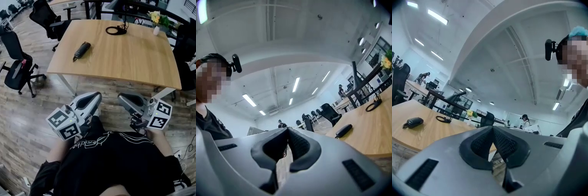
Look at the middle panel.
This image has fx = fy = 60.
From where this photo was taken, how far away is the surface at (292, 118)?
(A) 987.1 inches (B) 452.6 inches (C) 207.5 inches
(C)
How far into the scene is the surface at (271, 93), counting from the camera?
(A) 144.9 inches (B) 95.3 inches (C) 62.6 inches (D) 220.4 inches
(A)
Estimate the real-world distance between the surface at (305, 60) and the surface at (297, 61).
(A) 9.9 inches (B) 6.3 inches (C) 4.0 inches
(A)
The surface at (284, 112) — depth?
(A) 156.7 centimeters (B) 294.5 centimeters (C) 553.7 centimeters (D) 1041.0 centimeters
(C)
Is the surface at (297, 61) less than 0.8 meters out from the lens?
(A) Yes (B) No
(B)
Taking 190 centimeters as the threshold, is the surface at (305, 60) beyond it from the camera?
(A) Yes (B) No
(B)
